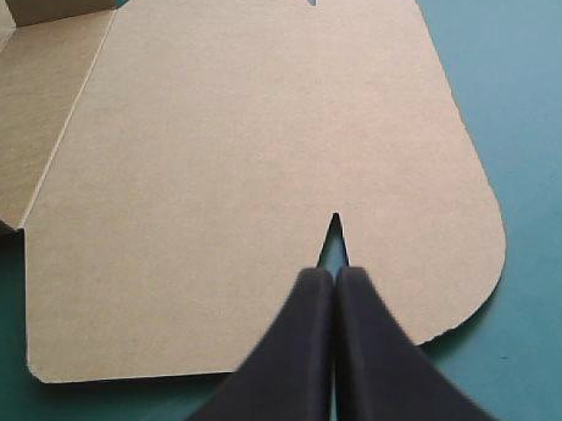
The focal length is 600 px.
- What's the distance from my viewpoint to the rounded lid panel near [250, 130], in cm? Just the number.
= 42.1
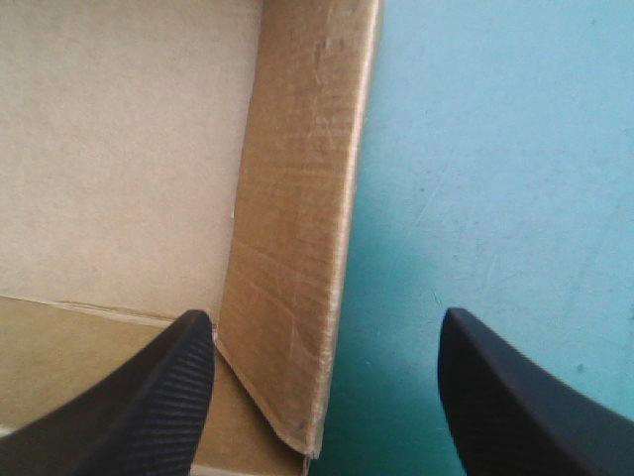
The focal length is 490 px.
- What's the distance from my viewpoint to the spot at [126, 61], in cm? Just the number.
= 25.0
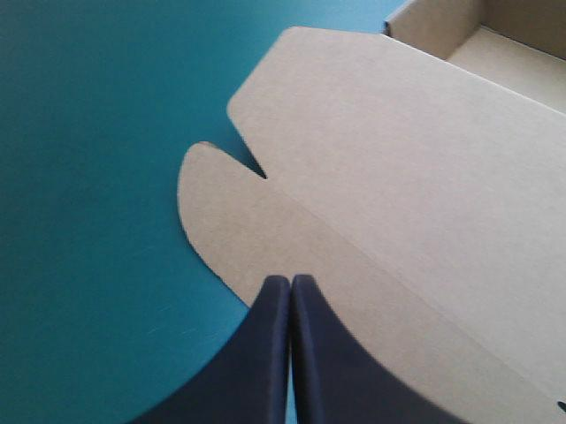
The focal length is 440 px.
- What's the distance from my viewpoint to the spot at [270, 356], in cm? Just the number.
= 7.9
